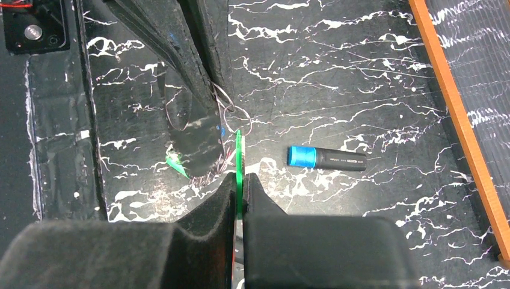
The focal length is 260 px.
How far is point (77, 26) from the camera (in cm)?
33.9
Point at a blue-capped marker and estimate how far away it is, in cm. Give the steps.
Location: (307, 156)
Endpoints: (288, 155), (366, 163)
Apparent size = √((366 − 288)² + (163 − 155)²) = 78 px
True size ≈ 10.7 cm
Depth = focal length × true size / apparent size = 260 × 10.7 / 78 = 35.7 cm
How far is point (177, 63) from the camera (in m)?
0.127
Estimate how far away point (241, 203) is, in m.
0.122
